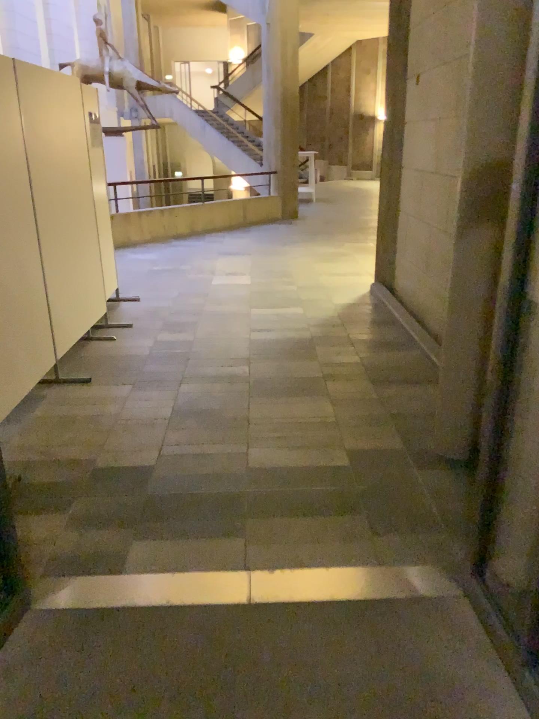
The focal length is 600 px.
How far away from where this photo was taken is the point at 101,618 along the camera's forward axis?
6.49ft

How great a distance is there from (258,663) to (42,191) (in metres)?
3.04

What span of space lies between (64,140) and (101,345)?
149 centimetres

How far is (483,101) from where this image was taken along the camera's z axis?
2.45m

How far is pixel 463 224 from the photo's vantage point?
2590mm

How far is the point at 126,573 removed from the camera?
7.15ft

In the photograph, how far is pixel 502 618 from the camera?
1.92m

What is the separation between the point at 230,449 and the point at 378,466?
2.47 feet

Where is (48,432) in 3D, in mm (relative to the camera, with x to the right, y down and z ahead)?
(-1201, 440, 3244)

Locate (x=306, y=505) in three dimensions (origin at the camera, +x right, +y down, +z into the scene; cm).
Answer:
(16, 66, 257)

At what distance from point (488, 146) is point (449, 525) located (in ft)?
5.16

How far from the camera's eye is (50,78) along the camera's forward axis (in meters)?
3.81

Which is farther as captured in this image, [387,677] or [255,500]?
[255,500]

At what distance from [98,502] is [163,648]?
89 cm

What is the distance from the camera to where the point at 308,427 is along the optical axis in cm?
328

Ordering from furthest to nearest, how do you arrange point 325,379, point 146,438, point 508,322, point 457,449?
point 325,379
point 146,438
point 457,449
point 508,322

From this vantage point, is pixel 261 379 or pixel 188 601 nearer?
pixel 188 601

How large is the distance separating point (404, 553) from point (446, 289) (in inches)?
46.5

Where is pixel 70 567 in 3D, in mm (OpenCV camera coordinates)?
(-735, 800, 2211)

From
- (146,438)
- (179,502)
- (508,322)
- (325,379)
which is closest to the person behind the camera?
(508,322)

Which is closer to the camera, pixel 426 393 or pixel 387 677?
pixel 387 677

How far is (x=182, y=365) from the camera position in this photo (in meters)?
4.18

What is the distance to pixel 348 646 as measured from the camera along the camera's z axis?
1862mm
